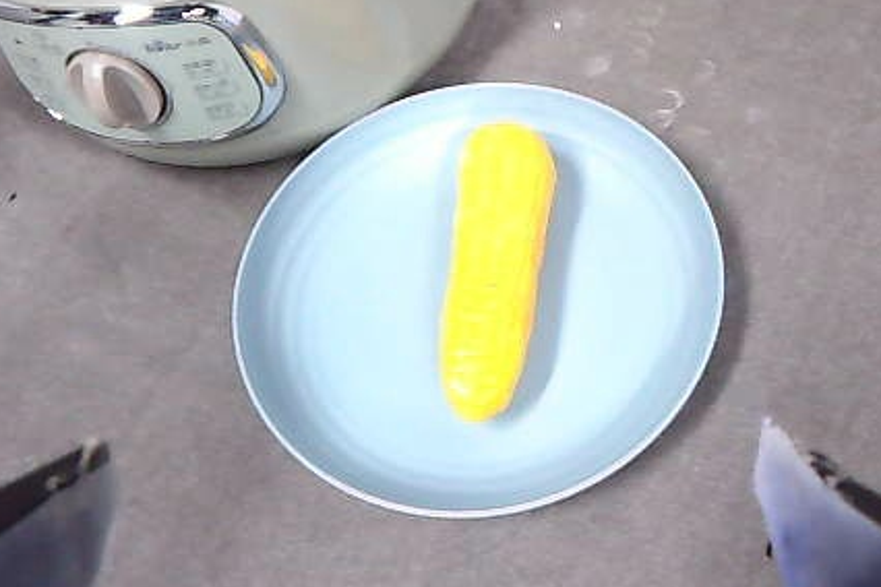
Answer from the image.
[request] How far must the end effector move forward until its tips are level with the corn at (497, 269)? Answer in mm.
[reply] 223
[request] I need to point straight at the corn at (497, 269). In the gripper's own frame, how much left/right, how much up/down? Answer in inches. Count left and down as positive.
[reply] [-0.8, 2.0]
